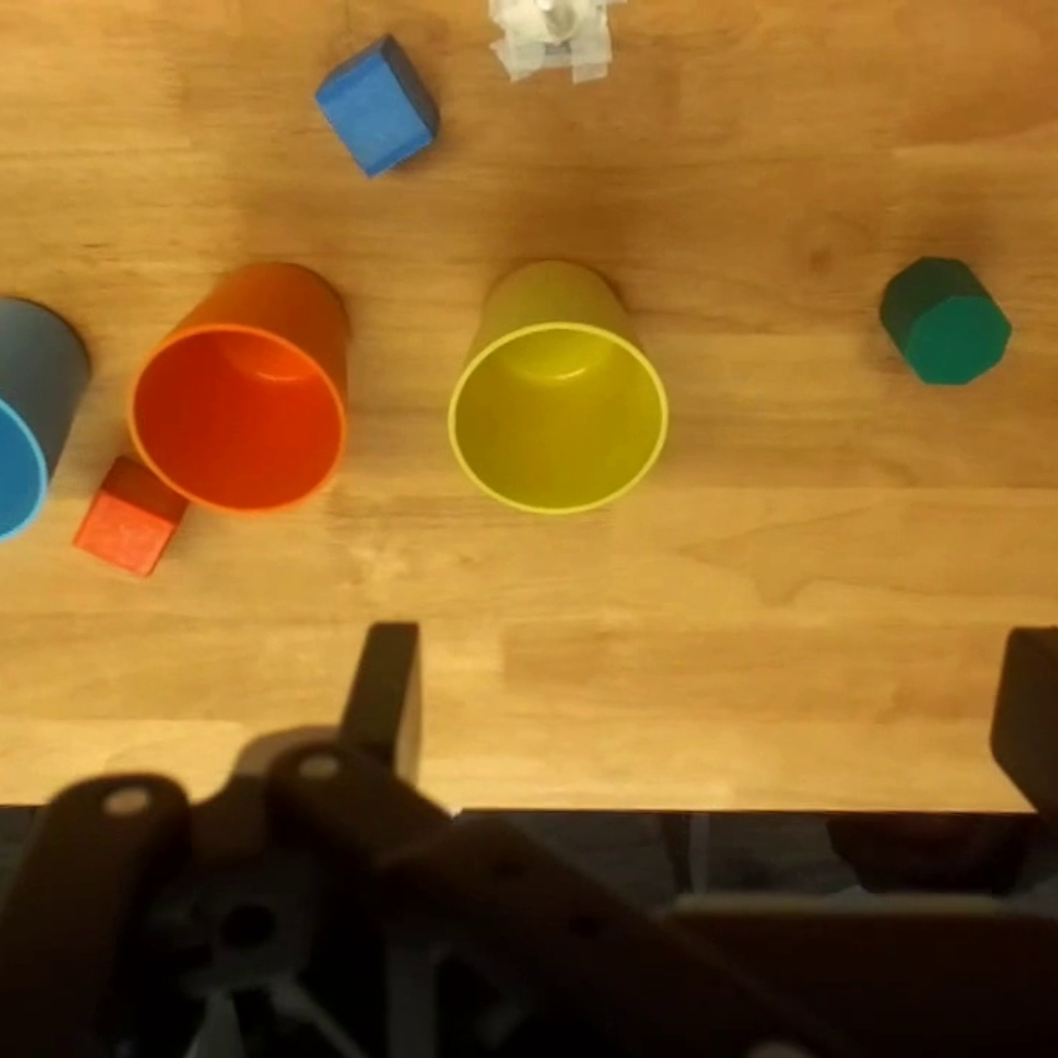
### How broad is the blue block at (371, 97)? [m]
0.033 m

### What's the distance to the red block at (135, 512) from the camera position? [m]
0.476 m

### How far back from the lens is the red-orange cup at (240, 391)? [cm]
44.9 cm

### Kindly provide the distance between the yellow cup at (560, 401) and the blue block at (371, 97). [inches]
5.5 in

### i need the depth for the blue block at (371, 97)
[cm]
37.0 cm

